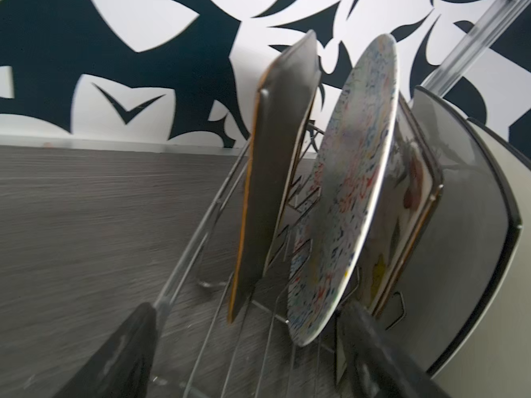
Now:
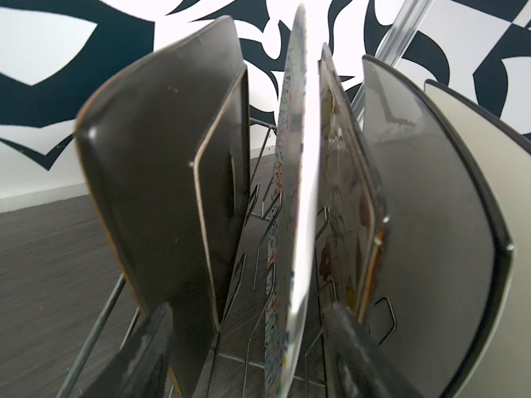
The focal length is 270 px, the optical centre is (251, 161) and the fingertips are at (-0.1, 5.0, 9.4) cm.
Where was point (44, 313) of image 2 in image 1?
[119, 234]
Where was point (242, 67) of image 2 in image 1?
[319, 75]
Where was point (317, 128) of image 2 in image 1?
[392, 128]
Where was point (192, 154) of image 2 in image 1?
[298, 125]
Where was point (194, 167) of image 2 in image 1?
[297, 134]
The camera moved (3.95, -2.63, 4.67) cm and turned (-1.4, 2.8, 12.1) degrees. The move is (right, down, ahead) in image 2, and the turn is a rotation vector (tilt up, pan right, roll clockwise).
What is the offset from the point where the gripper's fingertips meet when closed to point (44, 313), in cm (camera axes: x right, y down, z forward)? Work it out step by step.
In image 1: (119, 234)
Lens distortion: small
Without the rotation = (119, 234) rotated by (1.4, -2.8, -12.1) degrees = (121, 256)
Disparity in x = 121 - 44 = 77 px
Pixels from centre = 121 - 251 = -130 px
Depth = (focal length * move right - pixels from centre * move ahead) / disparity = (270 * 3.95 - (-130) * 4.67) / 77 = (1066.5 - (-607.1)) / 77 = 1673.6 / 77 = 21.7 cm
Right of the camera ~ -16.6 cm
Down from the camera ~ 11.4 cm
From the fingertips = (right, down, depth) - fingertips = (-16.6, 11.4, 21.7) - (-0.1, 5.0, 9.4) = (-16.5, 6.4, 12.3) cm
Between the fingers? no
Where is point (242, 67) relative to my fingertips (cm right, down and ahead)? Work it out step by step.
In image 1: (319, 75)
Lens distortion: small
Without the rotation = (319, 75) rotated by (1.4, -2.8, -12.1) degrees = (286, 58)
Disparity in x = 286 - 242 = 44 px
Pixels from centre = 286 - 251 = 35 px
Depth = (focal length * move right - pixels from centre * move ahead) / disparity = (270 * 3.95 - 35 * 4.67) / 44 = (1066.5 - 163.45) / 44 = 903.05 / 44 = 20.5 cm
Right of the camera ~ -0.7 cm
Down from the camera ~ -6.7 cm
From the fingertips = (right, down, depth) - fingertips = (-0.7, -6.7, 20.5) - (-0.1, 5.0, 9.4) = (-0.6, -11.7, 11.1) cm
Between the fingers? no
